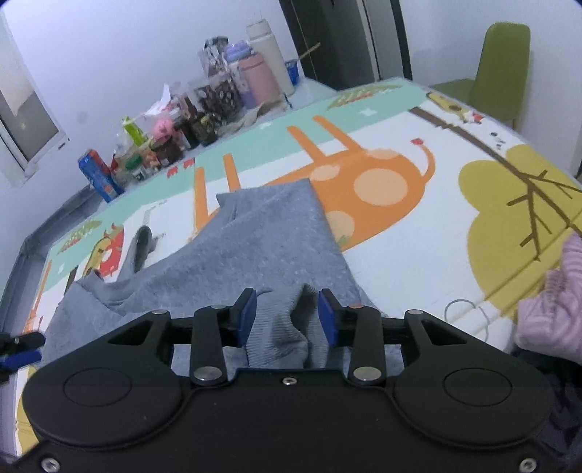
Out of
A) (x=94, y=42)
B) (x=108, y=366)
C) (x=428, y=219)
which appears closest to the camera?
(x=108, y=366)

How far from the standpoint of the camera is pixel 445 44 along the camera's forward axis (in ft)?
3.809

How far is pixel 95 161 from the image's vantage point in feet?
1.856

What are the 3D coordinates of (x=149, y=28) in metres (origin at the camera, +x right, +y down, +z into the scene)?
(-0.667, -0.938, 0.909)

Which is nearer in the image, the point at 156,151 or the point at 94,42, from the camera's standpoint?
the point at 156,151

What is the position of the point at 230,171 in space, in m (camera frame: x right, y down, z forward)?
(-0.114, -0.104, 0.516)

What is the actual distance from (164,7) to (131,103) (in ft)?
1.713

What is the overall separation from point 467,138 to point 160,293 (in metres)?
0.525

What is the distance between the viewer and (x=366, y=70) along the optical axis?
72.80 inches

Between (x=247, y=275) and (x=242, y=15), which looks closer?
(x=247, y=275)

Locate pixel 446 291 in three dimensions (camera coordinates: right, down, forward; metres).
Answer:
(0.152, 0.065, 0.225)

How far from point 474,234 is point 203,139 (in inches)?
25.05

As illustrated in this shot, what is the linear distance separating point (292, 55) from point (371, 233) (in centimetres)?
130.5

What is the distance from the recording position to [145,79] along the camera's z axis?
1065 mm

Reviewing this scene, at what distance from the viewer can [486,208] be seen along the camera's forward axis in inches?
10.59

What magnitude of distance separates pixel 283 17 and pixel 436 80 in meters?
1.065

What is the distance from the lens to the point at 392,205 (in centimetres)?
31.8

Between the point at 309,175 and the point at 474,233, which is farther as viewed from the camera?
the point at 309,175

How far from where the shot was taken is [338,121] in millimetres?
529

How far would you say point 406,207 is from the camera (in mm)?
310

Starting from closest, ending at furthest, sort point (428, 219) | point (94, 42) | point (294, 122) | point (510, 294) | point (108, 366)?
point (108, 366) → point (510, 294) → point (428, 219) → point (294, 122) → point (94, 42)

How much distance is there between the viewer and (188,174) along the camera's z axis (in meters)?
0.575

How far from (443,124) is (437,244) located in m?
0.293
